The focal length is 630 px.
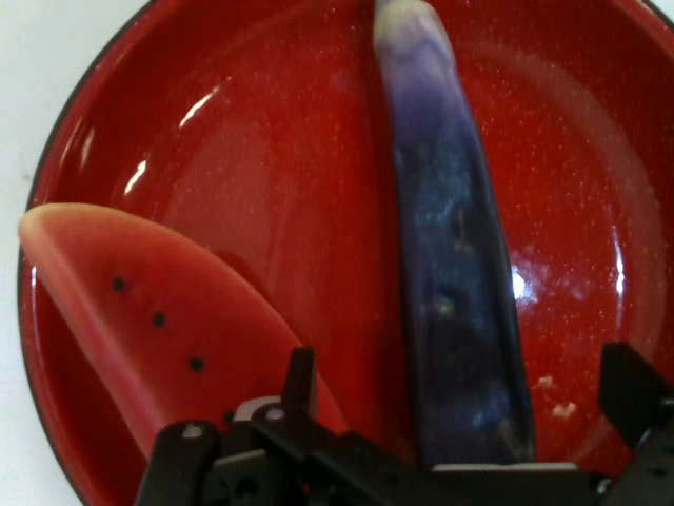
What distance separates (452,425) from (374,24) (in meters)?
0.135

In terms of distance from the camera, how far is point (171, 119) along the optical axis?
0.793 ft

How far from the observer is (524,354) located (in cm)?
22.3

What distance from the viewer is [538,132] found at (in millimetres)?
230

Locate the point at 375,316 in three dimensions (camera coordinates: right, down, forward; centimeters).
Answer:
(1.4, 2.4, 23.2)

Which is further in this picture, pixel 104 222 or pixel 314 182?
pixel 314 182

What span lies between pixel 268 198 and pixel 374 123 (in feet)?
0.161

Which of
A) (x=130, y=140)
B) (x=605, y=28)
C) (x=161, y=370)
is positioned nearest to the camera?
(x=161, y=370)

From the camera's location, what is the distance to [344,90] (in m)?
0.241

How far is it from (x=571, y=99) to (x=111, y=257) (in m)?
0.162

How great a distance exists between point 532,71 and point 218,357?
0.147 meters

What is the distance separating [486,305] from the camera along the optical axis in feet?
0.639

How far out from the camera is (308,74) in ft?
0.798

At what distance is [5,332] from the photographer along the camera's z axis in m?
0.252

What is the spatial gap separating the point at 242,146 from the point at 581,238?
0.128m

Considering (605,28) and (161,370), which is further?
(605,28)

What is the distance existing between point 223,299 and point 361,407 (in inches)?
2.59

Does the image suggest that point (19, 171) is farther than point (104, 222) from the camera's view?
Yes

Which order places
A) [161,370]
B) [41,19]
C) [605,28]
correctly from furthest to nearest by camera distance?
[41,19]
[605,28]
[161,370]

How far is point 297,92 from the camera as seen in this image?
243mm

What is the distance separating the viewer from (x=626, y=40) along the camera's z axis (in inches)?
8.03

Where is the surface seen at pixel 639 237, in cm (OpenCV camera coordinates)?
(10.3, -0.5, 22.0)

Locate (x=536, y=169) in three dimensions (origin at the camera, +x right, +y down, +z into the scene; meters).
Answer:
(0.071, -0.030, 0.229)
